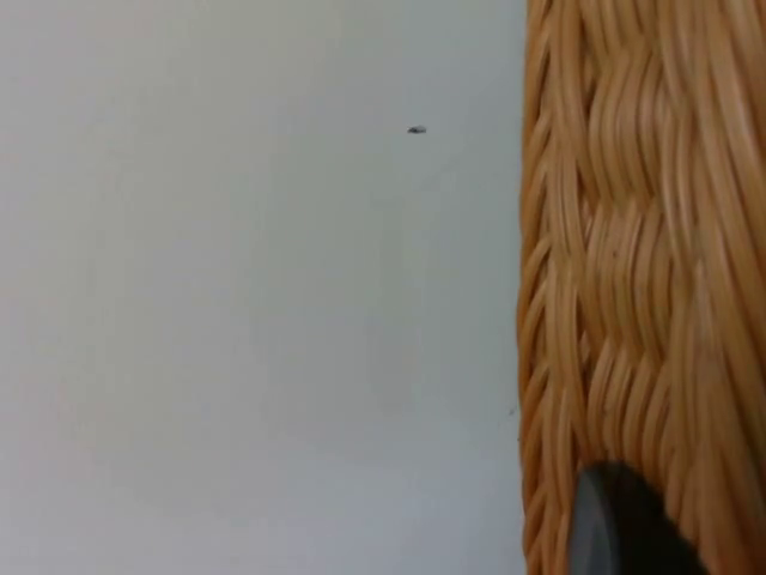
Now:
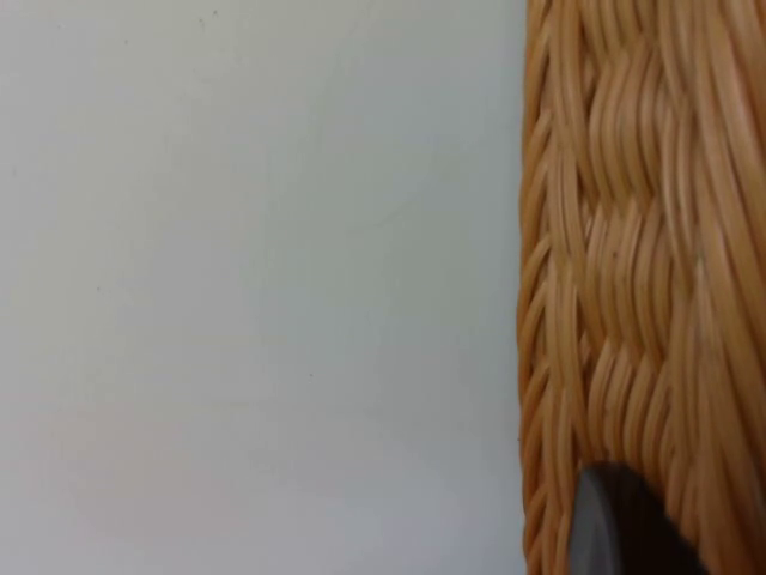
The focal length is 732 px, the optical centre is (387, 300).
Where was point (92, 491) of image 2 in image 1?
out of view
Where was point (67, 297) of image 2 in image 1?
out of view
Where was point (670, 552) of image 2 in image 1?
on the gripper
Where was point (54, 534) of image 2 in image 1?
out of view
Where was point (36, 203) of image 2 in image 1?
out of view
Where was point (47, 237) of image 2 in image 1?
out of view
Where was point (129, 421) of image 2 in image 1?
out of view
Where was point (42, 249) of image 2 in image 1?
out of view
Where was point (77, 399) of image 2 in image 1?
out of view
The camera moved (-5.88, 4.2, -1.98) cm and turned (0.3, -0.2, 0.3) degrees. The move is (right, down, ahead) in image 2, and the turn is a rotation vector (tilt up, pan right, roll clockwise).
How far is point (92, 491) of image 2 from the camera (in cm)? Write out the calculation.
Same point in image 1: out of view, so can't triangulate
Depth ~ 21.5 cm
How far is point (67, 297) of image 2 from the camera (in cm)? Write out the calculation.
Same point in image 1: out of view, so can't triangulate
Depth ~ 21.1 cm
